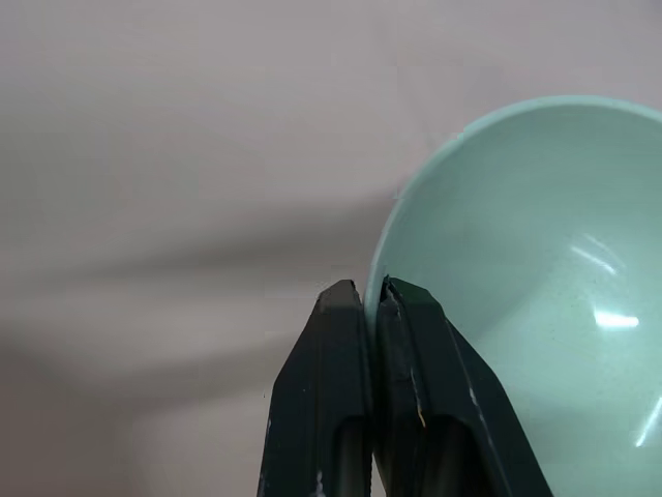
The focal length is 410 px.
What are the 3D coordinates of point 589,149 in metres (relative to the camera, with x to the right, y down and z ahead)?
(0.069, -0.026, 0.106)

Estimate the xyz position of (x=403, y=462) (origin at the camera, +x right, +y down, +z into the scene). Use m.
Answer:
(0.012, 0.034, 0.064)

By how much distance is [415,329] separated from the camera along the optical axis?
0.231 feet

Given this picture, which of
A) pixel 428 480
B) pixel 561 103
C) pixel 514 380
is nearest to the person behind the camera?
pixel 428 480

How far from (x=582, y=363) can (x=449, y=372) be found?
0.310 ft

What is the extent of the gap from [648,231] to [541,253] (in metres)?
0.03

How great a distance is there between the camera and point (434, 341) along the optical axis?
0.226ft

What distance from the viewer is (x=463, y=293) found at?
0.12m

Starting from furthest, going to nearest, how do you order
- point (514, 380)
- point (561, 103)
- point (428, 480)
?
point (514, 380)
point (561, 103)
point (428, 480)

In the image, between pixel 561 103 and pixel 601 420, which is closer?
pixel 561 103

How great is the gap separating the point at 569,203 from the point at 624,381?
0.06 meters

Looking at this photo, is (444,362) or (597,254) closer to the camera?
(444,362)

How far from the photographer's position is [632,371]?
0.13 meters

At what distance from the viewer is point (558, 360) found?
0.13 m

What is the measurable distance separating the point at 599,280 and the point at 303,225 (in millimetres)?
111

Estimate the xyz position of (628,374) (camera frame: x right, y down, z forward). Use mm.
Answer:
(98, 41, 131)

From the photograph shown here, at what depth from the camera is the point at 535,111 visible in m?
0.09

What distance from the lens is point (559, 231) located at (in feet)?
0.41

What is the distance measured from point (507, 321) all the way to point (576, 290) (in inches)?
0.99

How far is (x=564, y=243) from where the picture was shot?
4.96 inches

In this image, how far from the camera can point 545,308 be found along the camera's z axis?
0.13 metres

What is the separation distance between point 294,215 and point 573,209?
0.10 metres
